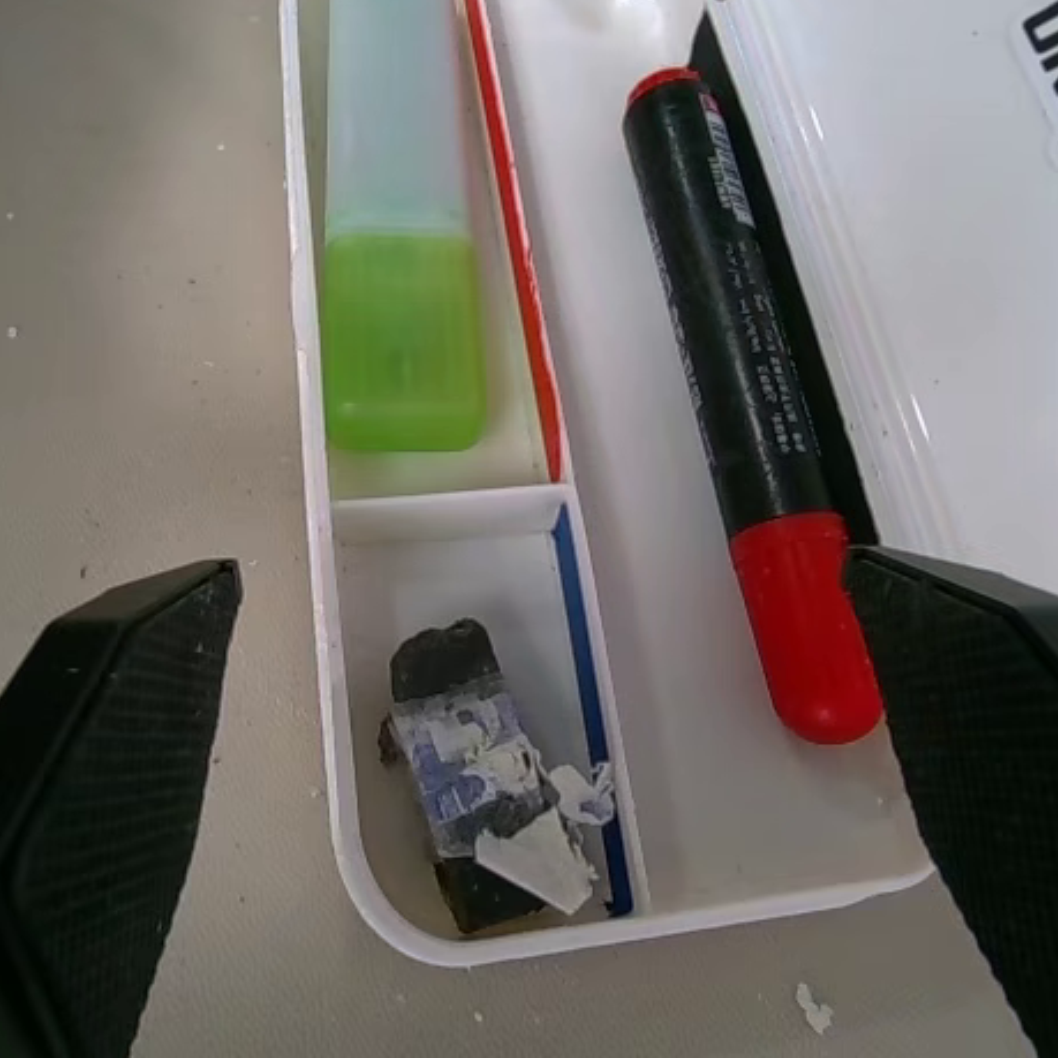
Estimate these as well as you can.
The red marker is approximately 16 millimetres in width.
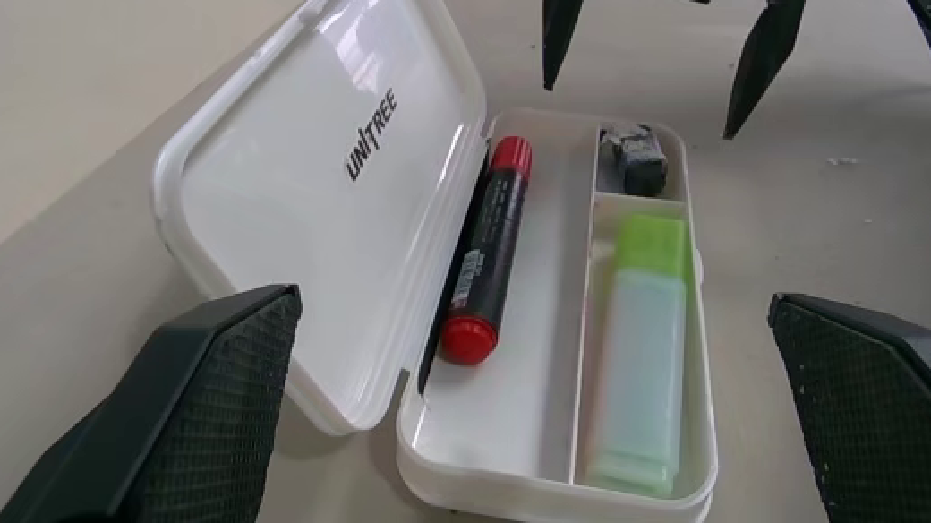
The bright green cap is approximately 23 millimetres in width.
